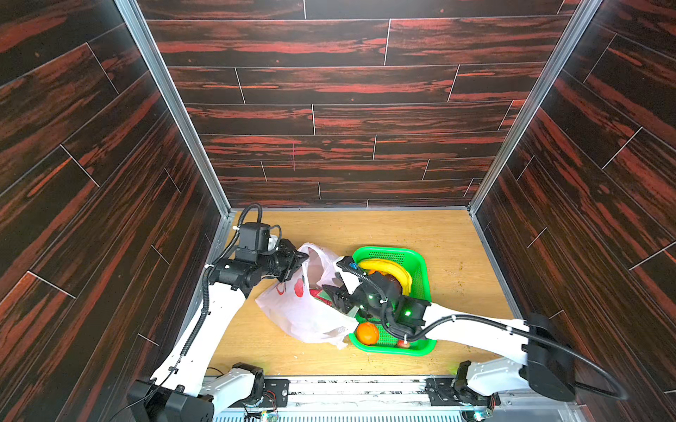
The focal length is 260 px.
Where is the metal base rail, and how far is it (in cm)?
(316, 398), 75.4 cm
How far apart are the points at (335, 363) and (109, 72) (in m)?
0.991
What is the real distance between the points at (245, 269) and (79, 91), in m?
0.536
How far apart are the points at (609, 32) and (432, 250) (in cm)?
75.6
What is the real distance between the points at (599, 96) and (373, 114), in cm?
58.6
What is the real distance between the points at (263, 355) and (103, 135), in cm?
73.5
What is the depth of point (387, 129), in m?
0.929
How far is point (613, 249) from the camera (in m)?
0.615
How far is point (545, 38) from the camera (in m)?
0.729
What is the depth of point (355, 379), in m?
0.786
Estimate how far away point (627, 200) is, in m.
0.587
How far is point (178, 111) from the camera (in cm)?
86.6
